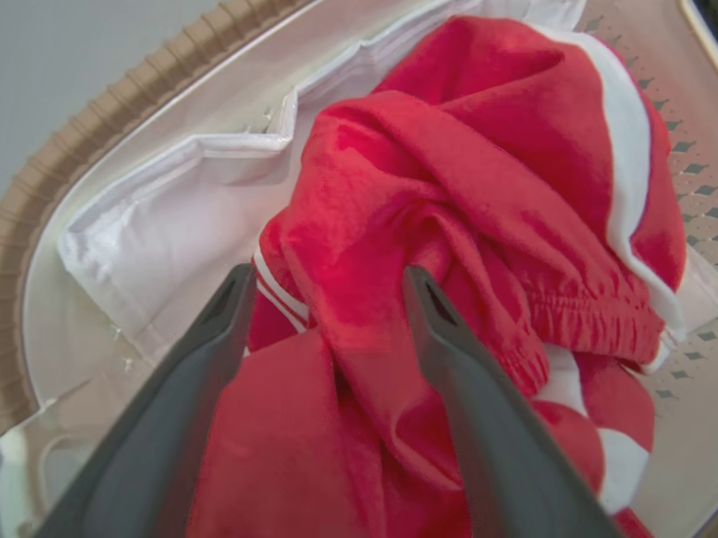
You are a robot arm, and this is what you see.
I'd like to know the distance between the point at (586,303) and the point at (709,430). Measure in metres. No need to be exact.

approx 0.10 m

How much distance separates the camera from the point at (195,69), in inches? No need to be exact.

Roughly 4 in.

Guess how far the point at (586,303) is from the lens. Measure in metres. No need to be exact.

It's about 0.13 m away.

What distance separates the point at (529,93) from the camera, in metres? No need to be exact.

About 0.13 m from the camera.

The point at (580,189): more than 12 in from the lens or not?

No

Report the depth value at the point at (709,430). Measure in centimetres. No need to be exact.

The camera is 16 cm from the point at (709,430).

